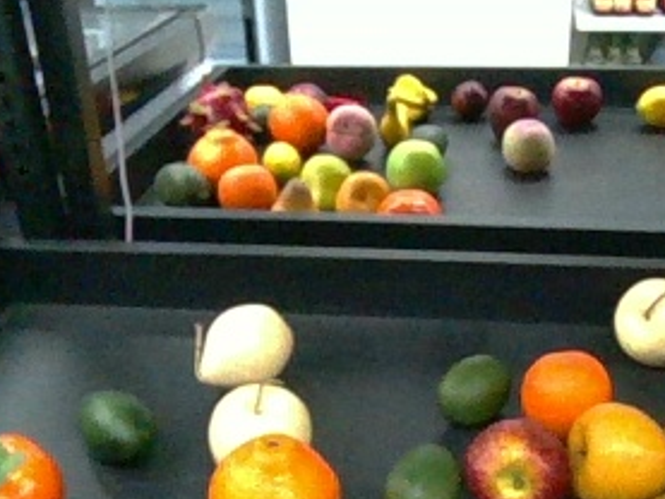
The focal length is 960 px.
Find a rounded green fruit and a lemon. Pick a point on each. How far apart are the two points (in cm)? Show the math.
Rounded green fruit: at (121, 428), depth ≈ 80.9 cm
Lemon: at (658, 104), depth ≈ 170.7 cm
Difference in the image plane ≈ 86.3 cm
Depth difference = 170.7 - 80.9 = 89.8 cm
Total distance = √(difference in the image plane² + depth difference²) = √(86.3² + 89.8²) = 124.5 cm
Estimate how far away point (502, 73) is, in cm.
190.0
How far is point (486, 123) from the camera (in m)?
1.752
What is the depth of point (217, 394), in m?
0.916
